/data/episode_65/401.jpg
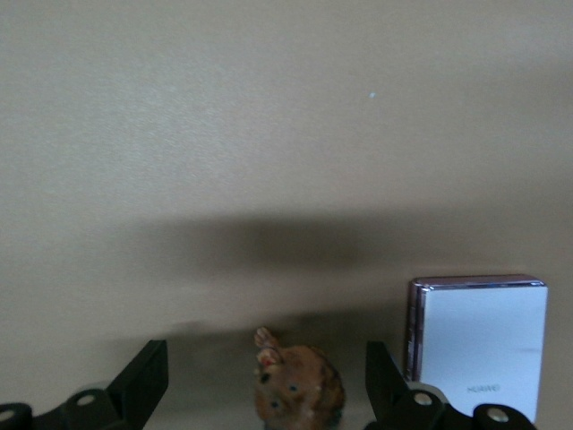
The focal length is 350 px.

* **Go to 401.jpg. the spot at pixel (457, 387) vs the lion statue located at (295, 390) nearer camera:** The lion statue located at (295, 390).
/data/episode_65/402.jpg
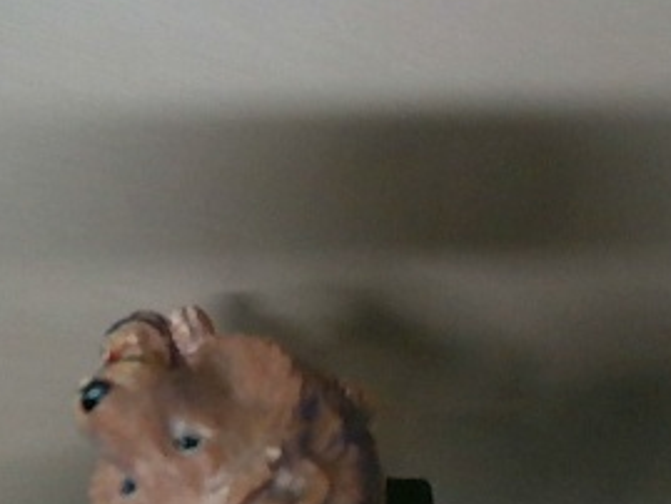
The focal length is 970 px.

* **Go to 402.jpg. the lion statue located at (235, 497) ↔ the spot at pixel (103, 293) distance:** 88 mm.
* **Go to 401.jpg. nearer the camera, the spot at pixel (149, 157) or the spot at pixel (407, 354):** The spot at pixel (149, 157).
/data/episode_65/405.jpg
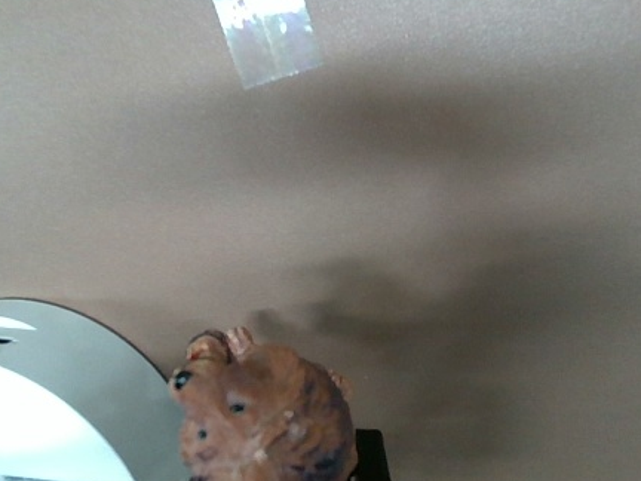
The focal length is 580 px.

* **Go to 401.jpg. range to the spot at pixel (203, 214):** 172 mm.
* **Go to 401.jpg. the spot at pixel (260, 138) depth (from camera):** 171 mm.
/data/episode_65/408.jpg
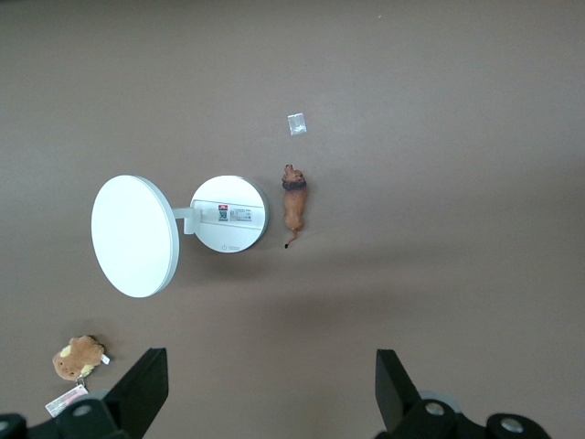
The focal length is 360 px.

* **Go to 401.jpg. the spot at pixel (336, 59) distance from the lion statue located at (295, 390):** 154 mm.
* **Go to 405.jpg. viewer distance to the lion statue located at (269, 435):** 114 mm.
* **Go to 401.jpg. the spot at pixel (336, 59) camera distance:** 171 mm.
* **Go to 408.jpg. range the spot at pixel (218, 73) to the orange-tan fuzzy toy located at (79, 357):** 524 mm.
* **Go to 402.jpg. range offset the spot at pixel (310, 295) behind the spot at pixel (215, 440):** 76 mm.
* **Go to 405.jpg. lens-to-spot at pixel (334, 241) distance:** 168 mm.
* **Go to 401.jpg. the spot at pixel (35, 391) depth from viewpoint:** 171 mm.
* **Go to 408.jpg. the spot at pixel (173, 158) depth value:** 566 mm.
